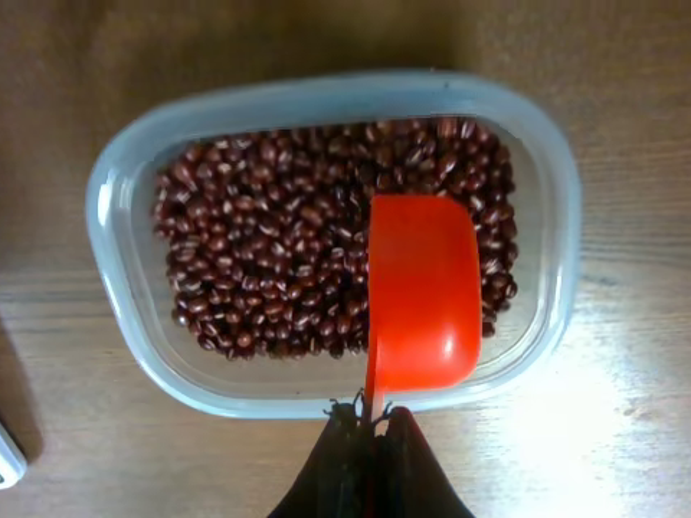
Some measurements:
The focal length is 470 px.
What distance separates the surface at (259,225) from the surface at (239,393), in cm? roughly 6.6 centimetres
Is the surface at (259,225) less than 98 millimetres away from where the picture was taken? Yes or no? no
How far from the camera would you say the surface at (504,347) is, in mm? roughly 178 millimetres
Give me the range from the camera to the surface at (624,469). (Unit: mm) roughly 275 millimetres
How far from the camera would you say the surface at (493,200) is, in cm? roughly 17.5 centimetres
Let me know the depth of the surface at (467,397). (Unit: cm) roughly 17.4 centimetres
